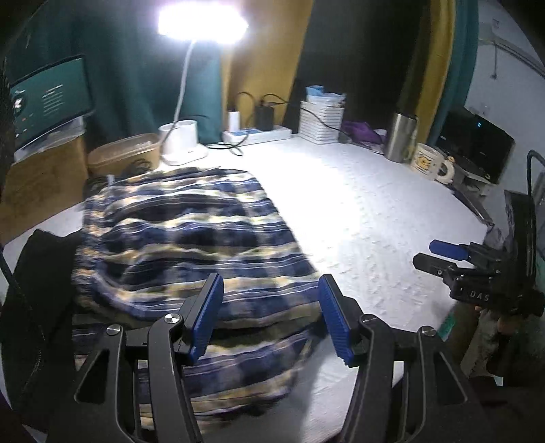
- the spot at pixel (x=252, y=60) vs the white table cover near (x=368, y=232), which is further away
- The spot at pixel (x=252, y=60)
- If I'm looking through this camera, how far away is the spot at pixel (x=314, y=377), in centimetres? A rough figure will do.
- 14 centimetres
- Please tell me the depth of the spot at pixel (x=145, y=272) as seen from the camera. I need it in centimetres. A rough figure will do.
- 16 centimetres
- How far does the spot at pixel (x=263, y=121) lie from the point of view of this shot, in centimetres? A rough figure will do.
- 50 centimetres
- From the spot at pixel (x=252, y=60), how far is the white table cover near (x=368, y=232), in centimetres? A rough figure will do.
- 47 centimetres
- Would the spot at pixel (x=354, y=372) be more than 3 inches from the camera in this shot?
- Yes
